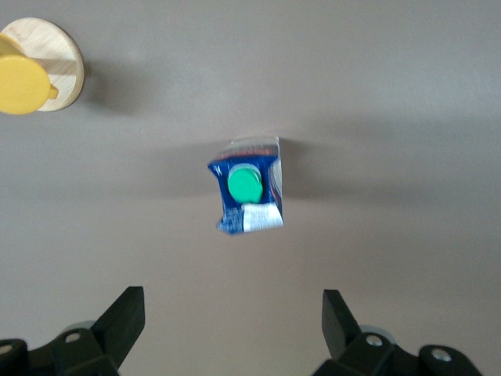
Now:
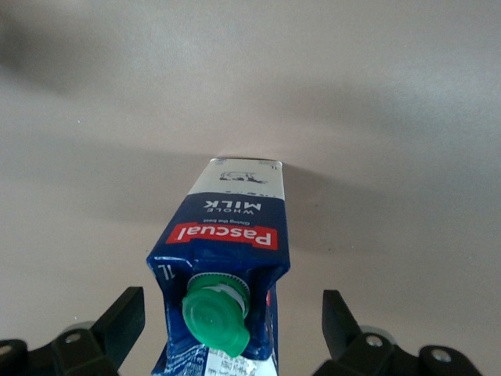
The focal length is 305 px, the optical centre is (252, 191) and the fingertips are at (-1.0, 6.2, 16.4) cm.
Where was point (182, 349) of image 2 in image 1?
[231, 211]
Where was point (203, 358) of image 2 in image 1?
[241, 216]
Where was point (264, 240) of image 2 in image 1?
[263, 153]
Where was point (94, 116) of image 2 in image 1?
[151, 126]
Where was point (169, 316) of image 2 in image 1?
[222, 193]
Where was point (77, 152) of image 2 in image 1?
[140, 153]
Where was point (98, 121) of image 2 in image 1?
[154, 129]
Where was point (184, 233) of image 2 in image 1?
[223, 157]
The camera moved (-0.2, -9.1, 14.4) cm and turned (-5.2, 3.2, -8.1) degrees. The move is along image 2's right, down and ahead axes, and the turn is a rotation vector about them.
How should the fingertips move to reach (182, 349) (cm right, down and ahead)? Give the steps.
In image 1: (231, 211)
Lens distortion: small
Corrected for the turn = (231, 211) rotated by (5.2, -3.2, 8.1) degrees = (213, 179)
Parallax in y = 179 - 349 = -170 px
Pixels from centre = 179 - 191 = -12 px
Depth = (focal length * move down - pixels from centre * move ahead) / parallax = (305 * (-9.1) - (-12) * 14.4) / (-170) = (-2775.5 - (-172.8)) / (-170) = -2602.7 / (-170) = 15.3 cm
Right of the camera = (x - centre x) * depth / focal length = (182 - 252) * 15.3 / 305 = -3.5 cm
Down from the camera = (y - centre y) * depth / focal length = (349 - 191) * 15.3 / 305 = 7.9 cm
From the fingertips = (right, down, depth) - fingertips = (-3.5, 7.9, 15.3) - (-1.0, 6.2, 16.4) = (-2.5, 1.7, -1.1) cm
If I closed now, would that point be between the fingertips? maybe
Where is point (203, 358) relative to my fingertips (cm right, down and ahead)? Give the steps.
In image 1: (241, 216)
Lens distortion: small
Corrected for the turn = (241, 216) rotated by (5.2, -3.2, 8.1) degrees = (223, 185)
Parallax in y = 185 - 358 = -173 px
Pixels from centre = 185 - 191 = -6 px
Depth = (focal length * move down - pixels from centre * move ahead) / parallax = (305 * (-9.1) - (-6) * 14.4) / (-173) = (-2775.5 - (-86.4)) / (-173) = -2689.1 / (-173) = 15.5 cm
Right of the camera ~ -2.6 cm
Down from the camera ~ 8.6 cm
From the fingertips = (right, down, depth) - fingertips = (-2.6, 8.6, 15.5) - (-1.0, 6.2, 16.4) = (-1.6, 2.4, -0.9) cm
If I closed now, would that point be between the fingertips? no
